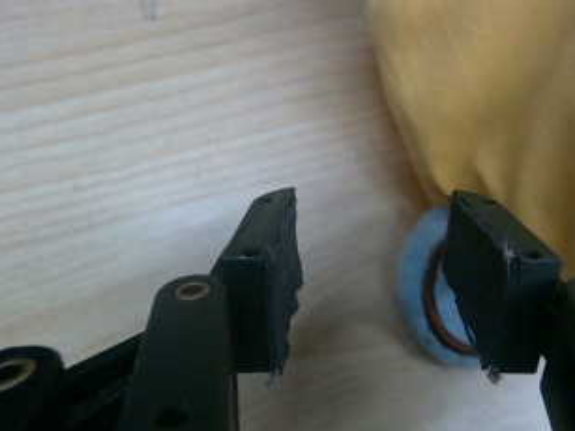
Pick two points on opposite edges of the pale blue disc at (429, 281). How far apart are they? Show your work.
Real size ≈ 4.7 cm
Opposite edges: (417, 224), (446, 364)
Apparent size = √((446 - 417)² + (364 - 224)²) = 143 px
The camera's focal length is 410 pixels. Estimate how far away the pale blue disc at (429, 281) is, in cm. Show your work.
Distance from the camera = focal length · real size / apparent size = 410 · 4.7 / 143 = 13.5 cm
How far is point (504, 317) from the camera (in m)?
0.08
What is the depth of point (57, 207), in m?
0.14
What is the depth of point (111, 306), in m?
0.13
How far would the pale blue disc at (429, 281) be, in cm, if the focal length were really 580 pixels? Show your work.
Distance from the camera = focal length · real size / apparent size = 580 · 4.7 / 143 = 19.1 cm
